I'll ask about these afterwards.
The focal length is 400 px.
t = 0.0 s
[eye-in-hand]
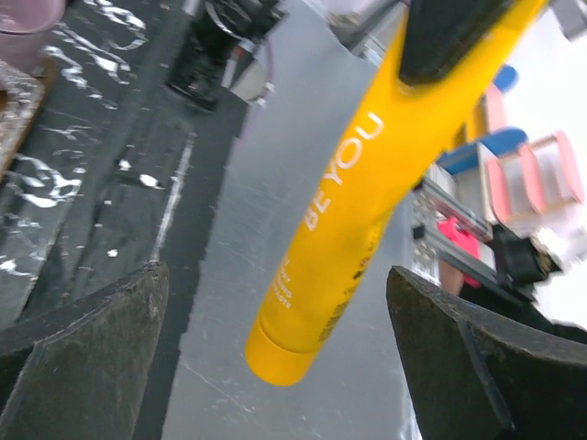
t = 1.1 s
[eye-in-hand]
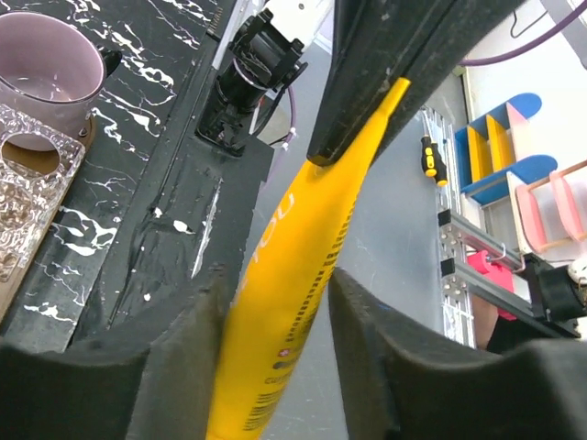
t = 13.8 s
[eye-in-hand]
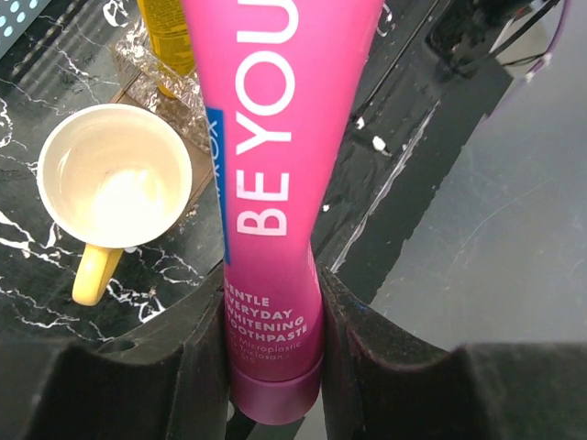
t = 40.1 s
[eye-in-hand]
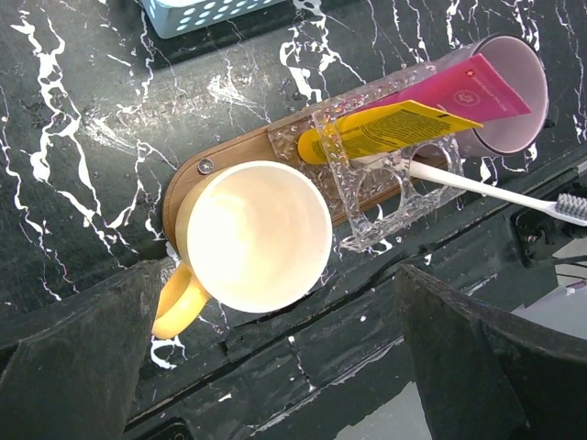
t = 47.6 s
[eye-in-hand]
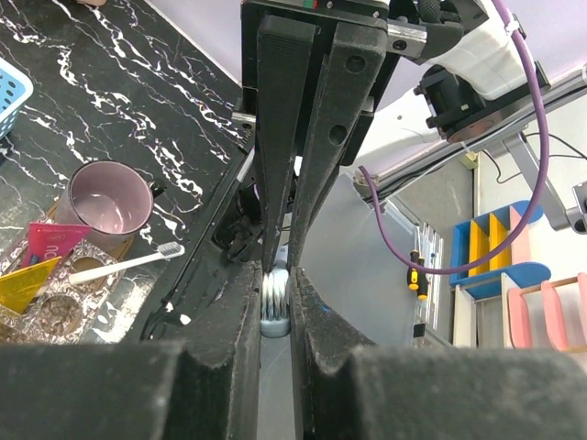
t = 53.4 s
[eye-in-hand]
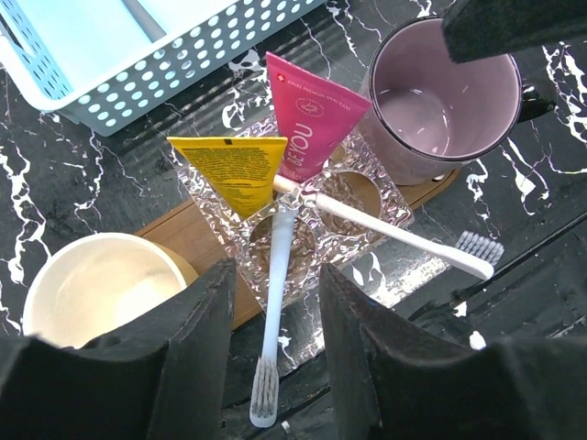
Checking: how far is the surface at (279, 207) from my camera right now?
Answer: Looks like 8.8 inches.
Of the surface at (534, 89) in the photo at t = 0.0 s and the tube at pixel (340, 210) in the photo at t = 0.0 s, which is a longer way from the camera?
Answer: The surface at (534, 89) in the photo at t = 0.0 s is the farther one.
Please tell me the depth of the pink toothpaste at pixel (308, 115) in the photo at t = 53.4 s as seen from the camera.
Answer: Somewhere near 7.1 inches.
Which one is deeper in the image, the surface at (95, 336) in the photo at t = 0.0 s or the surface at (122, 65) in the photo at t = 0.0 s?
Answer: The surface at (122, 65) in the photo at t = 0.0 s lies farther out.
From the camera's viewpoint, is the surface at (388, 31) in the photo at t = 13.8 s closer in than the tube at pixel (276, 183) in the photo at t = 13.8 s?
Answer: no
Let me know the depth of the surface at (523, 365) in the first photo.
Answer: It's about 2.6 inches away.
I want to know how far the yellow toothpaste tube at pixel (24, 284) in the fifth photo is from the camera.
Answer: It's 12.1 inches away.
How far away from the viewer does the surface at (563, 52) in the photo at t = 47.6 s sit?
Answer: Looks like 25.9 inches.
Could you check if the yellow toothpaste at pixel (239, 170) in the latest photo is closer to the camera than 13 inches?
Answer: yes
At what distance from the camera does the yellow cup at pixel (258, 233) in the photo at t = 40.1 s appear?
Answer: That's 9.3 inches.
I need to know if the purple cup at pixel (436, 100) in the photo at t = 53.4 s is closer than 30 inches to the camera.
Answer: yes
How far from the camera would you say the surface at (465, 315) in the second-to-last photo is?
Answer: Somewhere near 95.0 inches.
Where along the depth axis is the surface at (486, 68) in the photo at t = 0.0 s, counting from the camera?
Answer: 3.9 inches or so.
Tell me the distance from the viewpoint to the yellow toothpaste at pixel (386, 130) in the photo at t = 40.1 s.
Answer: The yellow toothpaste at pixel (386, 130) in the photo at t = 40.1 s sits about 8.5 inches away.
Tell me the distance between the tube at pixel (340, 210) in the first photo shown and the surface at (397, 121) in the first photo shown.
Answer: Around 1.2 inches.
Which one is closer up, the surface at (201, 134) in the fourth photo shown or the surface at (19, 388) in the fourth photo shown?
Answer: The surface at (19, 388) in the fourth photo shown is nearer.
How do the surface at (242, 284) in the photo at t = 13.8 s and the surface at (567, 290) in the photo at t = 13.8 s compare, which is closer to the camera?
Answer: Should be the surface at (242, 284) in the photo at t = 13.8 s.
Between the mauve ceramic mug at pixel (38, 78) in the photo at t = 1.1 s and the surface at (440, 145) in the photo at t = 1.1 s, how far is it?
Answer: They're about 30.8 inches apart.
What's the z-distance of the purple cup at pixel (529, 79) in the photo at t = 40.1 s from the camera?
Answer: I'd estimate 12.5 inches.
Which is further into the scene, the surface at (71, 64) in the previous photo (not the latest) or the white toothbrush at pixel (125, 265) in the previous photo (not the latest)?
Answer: I'd go with the surface at (71, 64) in the previous photo (not the latest).
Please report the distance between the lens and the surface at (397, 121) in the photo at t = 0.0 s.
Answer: Around 4.3 inches.
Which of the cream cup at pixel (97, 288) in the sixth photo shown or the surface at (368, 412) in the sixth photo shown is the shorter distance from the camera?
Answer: Looks like the surface at (368, 412) in the sixth photo shown.
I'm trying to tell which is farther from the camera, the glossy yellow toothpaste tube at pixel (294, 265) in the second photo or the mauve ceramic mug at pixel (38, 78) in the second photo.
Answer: The mauve ceramic mug is deeper.
